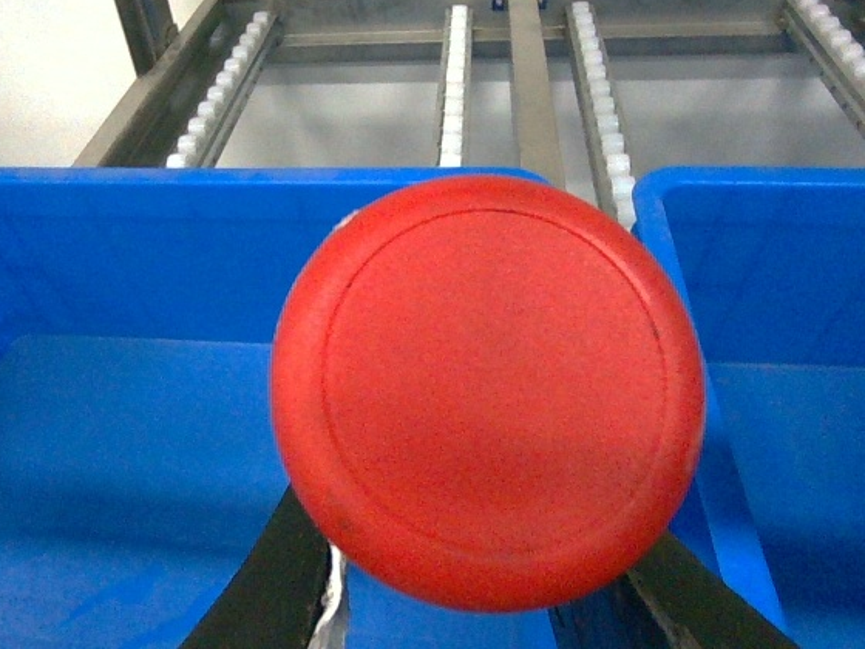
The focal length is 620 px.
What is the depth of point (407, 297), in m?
0.063
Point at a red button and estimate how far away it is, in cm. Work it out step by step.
Pixel: (487, 390)
Edge pixels: (488, 175), (488, 611)
Apparent size = 611 − 175 = 436 px
Actual size ≈ 4.4 cm
Depth = focal length × actual size / apparent size = 620 × 4.4 / 436 = 6.3 cm
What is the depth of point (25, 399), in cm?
46.0
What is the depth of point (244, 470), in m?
0.412
